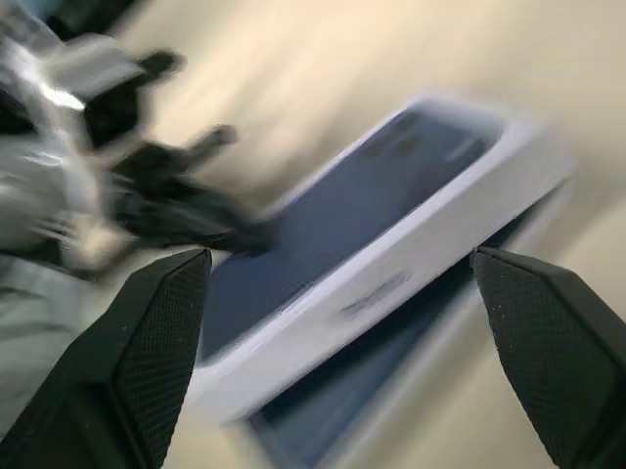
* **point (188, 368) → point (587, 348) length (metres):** 0.074
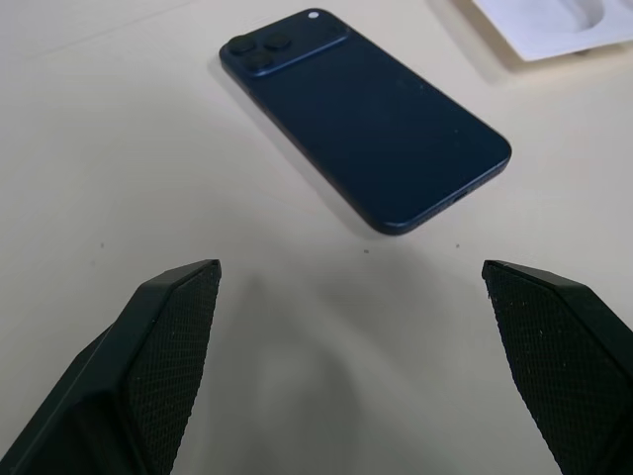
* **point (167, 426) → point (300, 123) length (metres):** 0.146
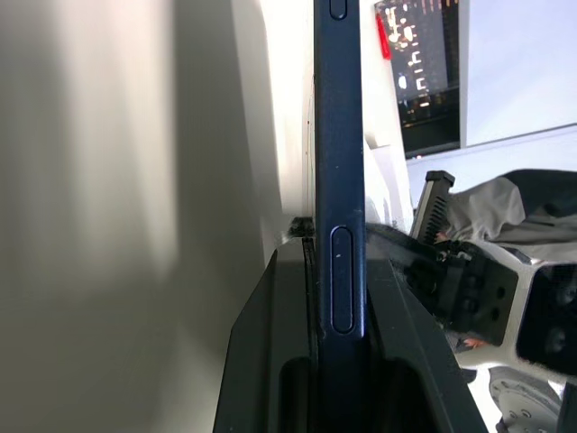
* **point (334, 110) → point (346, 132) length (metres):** 0.005
